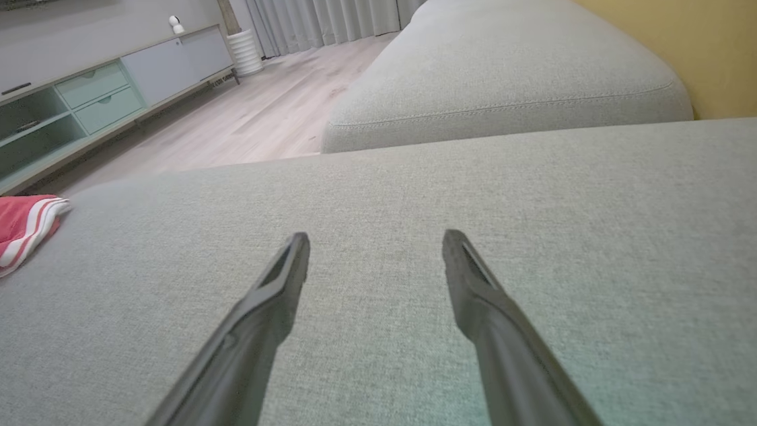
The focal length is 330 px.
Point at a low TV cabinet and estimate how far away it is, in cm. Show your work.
Location: (75, 101)
Edges: (62, 77), (95, 146)
Apparent size = √((95 − 62)² + (146 − 77)²) = 76 px
True size ≈ 37.8 cm
Distance = focal length × true size ÷ apparent size = 330 × 37.8 ÷ 76 = 164.1 cm
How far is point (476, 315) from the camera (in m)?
0.079
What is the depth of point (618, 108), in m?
0.431
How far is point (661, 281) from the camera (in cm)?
14.7
